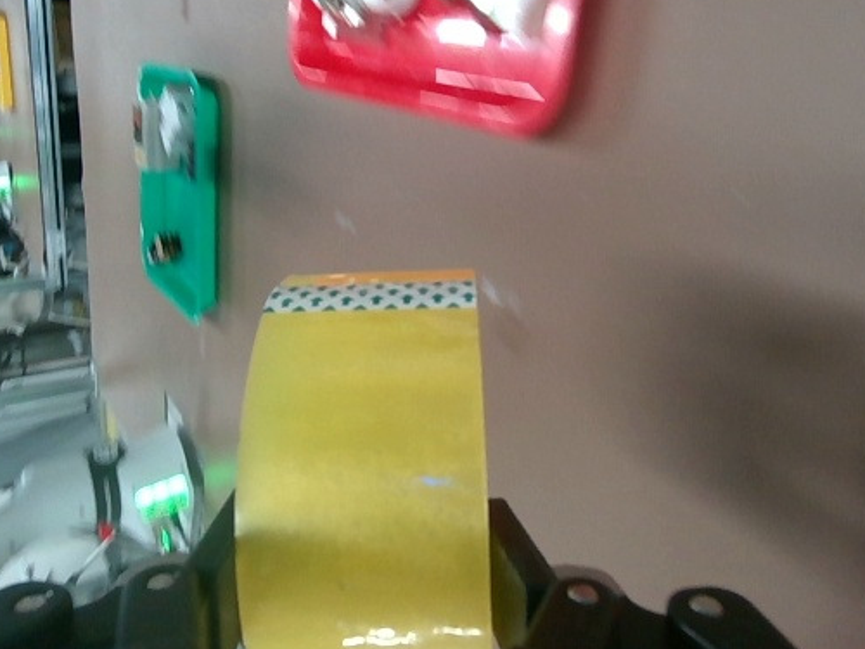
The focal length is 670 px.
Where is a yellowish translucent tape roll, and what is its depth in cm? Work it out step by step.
Pixel: (362, 478)
Opposite edges: (238, 489), (486, 482)
Apparent span = √((486 - 238)² + (489 - 482)²) = 248 px
Real span ≈ 5.2 cm
Distance = focal length · real span / apparent span = 670 · 5.2 / 248 = 14.0 cm
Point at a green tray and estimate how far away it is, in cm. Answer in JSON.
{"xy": [179, 196], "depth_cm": 98.6}
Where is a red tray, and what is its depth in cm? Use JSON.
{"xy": [431, 63], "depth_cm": 49.2}
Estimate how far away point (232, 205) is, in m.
0.836
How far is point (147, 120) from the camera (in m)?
0.926
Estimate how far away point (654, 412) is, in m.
0.380
